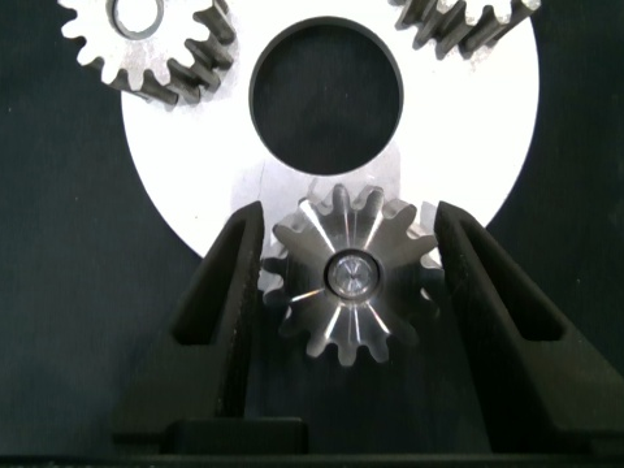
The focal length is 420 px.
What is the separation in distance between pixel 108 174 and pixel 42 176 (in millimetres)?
25

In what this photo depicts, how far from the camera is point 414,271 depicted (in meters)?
0.11

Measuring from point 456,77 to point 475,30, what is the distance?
0.02 metres

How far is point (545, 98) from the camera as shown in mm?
139

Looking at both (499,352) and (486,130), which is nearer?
(499,352)

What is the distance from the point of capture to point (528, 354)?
0.243 ft

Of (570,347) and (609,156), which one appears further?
(609,156)

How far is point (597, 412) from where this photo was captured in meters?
0.06

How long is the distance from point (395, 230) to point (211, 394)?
6.2 centimetres

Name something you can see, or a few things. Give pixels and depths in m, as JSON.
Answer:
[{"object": "larger gear", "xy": [351, 289], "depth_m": 0.108}, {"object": "white disc", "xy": [187, 143], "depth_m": 0.141}]

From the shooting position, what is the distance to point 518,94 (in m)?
0.13

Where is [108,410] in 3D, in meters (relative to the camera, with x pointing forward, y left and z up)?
(0.162, 0.079, -0.068)

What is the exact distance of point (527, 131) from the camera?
13.5 cm

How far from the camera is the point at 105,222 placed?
0.498 feet

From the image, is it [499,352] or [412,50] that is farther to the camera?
[412,50]

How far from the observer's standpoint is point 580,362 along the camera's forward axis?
7.2 centimetres

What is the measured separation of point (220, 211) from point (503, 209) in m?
0.10

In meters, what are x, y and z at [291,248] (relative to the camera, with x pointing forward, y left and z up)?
(0.112, 0.005, -0.004)
